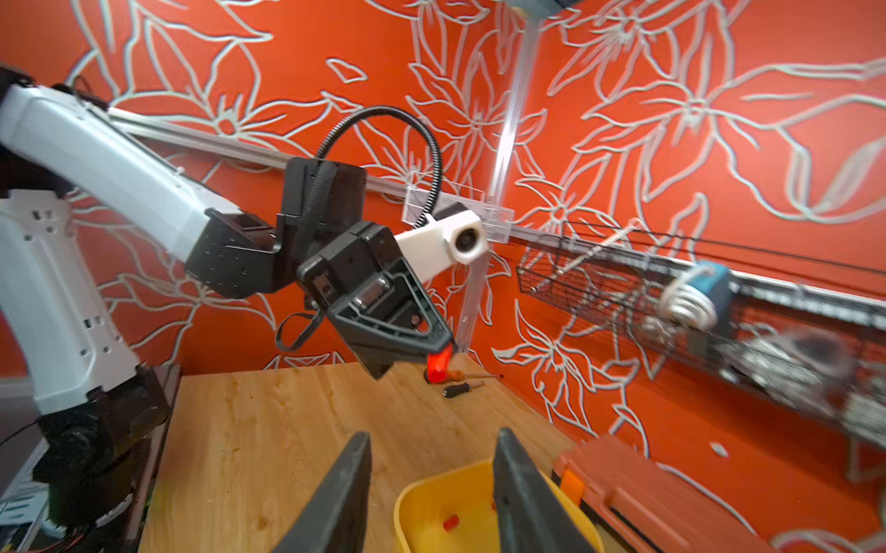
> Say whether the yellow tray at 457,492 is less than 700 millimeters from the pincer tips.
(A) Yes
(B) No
(A) Yes
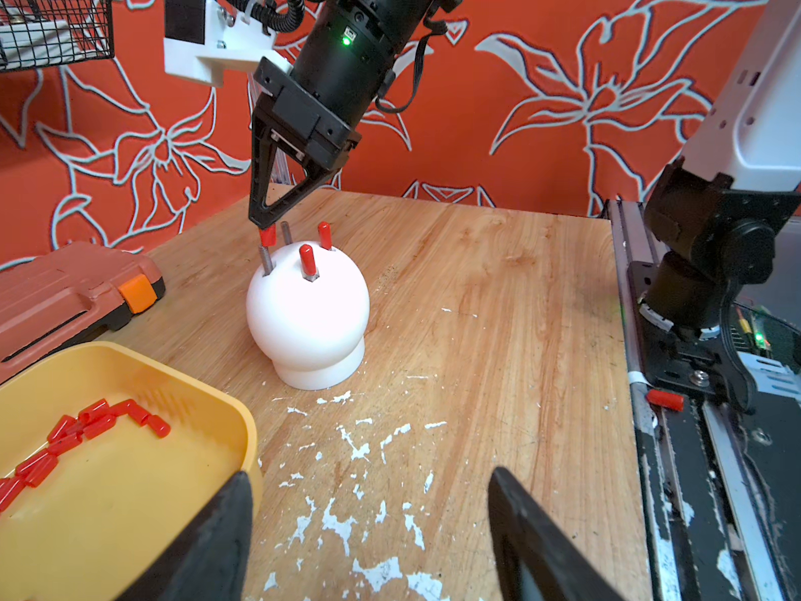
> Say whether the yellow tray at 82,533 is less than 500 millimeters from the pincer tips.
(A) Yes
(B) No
(A) Yes
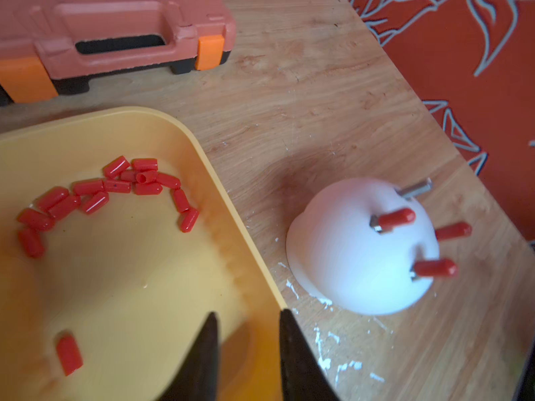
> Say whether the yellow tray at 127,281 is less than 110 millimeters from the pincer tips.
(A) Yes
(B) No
(B) No
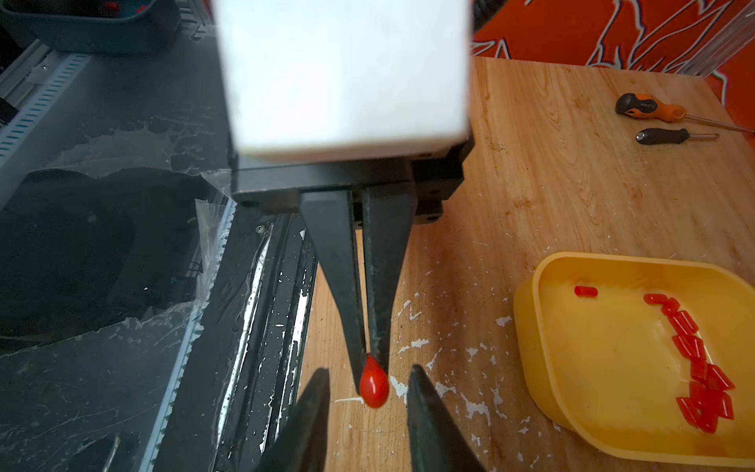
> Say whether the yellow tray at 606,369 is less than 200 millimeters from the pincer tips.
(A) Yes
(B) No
(B) No
